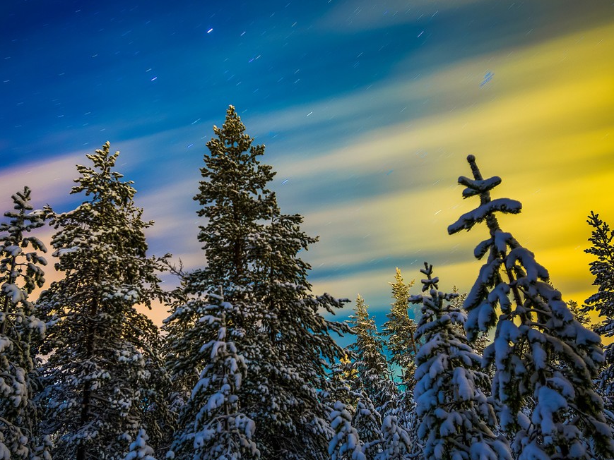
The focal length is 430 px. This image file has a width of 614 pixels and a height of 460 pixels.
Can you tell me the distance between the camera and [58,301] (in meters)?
16.4

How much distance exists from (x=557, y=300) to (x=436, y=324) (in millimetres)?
3696

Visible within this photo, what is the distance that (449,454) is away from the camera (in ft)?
31.0

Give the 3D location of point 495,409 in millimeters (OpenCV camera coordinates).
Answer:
(4291, 4249, 10294)

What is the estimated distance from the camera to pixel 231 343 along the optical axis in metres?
14.1

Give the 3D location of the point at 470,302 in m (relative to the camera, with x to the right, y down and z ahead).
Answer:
(2.67, 1.26, 7.49)

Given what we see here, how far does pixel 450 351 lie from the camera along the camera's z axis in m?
10.3

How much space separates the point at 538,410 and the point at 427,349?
137 inches

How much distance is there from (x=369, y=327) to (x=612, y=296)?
801 inches

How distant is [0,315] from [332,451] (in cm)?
979

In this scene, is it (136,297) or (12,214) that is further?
(136,297)

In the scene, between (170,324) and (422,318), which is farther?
(170,324)

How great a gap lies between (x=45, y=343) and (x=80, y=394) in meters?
2.59

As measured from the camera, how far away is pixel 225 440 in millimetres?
12922

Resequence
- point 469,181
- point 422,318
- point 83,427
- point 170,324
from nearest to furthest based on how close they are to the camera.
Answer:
point 469,181
point 422,318
point 83,427
point 170,324

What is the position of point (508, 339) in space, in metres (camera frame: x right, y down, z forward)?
(3.10, 1.78, 7.07)

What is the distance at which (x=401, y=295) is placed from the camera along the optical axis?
1896 inches

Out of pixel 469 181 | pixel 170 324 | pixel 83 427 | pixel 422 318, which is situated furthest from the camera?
pixel 170 324

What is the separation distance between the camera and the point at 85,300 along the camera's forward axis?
17501mm

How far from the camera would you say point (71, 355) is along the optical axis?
16.5 metres

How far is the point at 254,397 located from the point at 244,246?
6.43 metres

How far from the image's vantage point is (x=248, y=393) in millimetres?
15544
